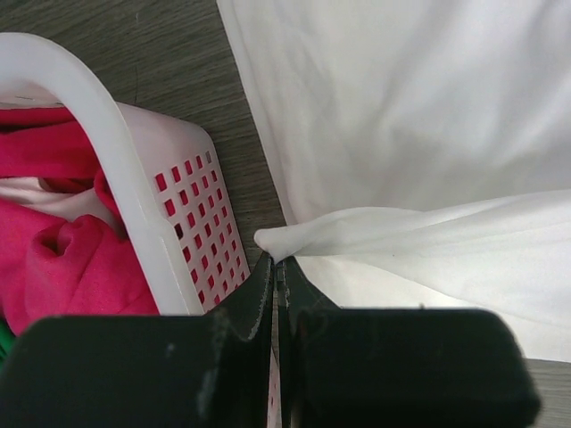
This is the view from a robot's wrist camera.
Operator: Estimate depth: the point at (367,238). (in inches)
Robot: 7.1
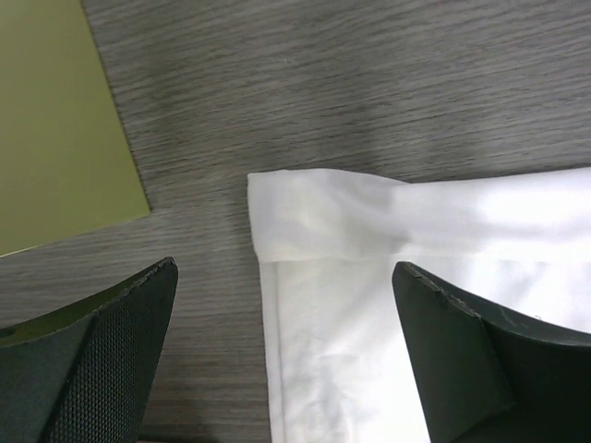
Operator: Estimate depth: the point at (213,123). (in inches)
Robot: 6.9
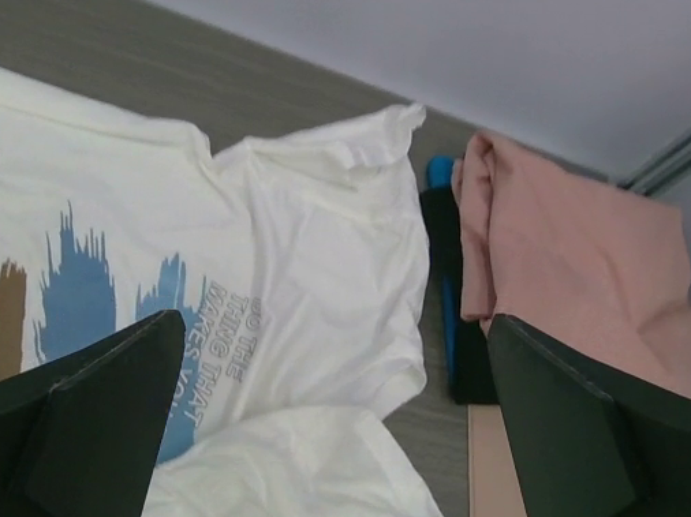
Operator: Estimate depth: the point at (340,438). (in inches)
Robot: 13.5
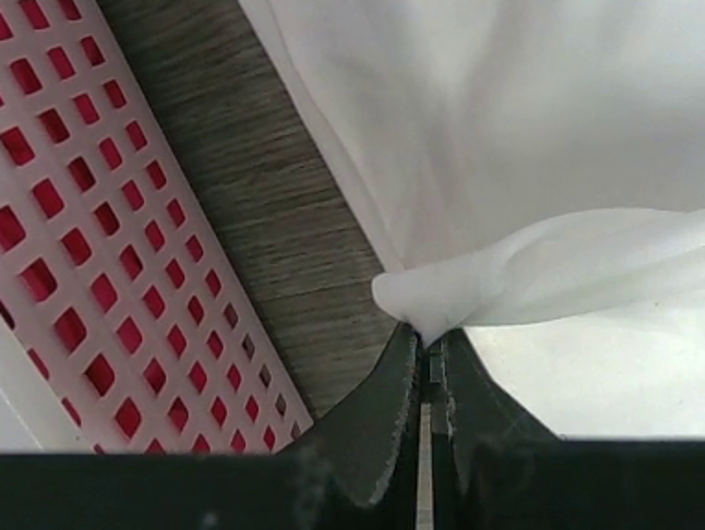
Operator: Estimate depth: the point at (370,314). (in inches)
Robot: 8.3
